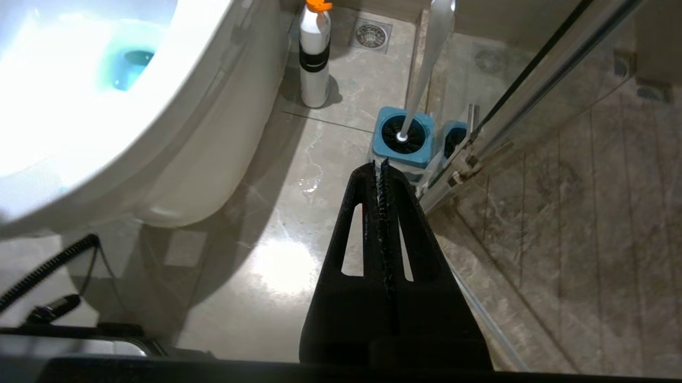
**Checking: how far is the spot at pixel (566, 242) from my camera right now?**
0.722 m.

**Work out how far the floor drain at (371, 35) is from the camera's viewpoint.**
0.909 m.

**Give the depth of the spot at pixel (25, 118) relative to the camera.**
0.446 m.

**Find the distance between the white spray bottle at (313, 58) and the camera.**
0.656 m.

**At what distance from the camera does the spot at pixel (568, 269) appear?**
0.703 m.

**Identify whichever of the spot at pixel (267, 86) and the spot at pixel (460, 156) lies farther from the camera.**
The spot at pixel (267, 86).

**How far is the spot at pixel (657, 135) from me, looking through this camera?**
0.844 m.

**quick q: the spot at pixel (135, 190) under 0.8 m from the cam? Return a boolean.**
True

